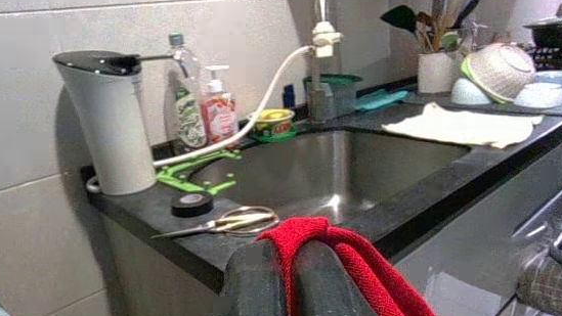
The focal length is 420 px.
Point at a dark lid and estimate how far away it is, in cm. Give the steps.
Pixel: (94, 61)
Edges: (53, 59), (140, 65)
Apparent size = √((140 − 53)² + (65 − 59)²) = 87 px
True size ≈ 14.3 cm
Depth = focal length × true size ÷ apparent size = 420 × 14.3 ÷ 87 = 69.0 cm
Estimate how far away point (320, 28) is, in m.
0.83
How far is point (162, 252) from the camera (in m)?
0.64
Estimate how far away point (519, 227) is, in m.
0.92
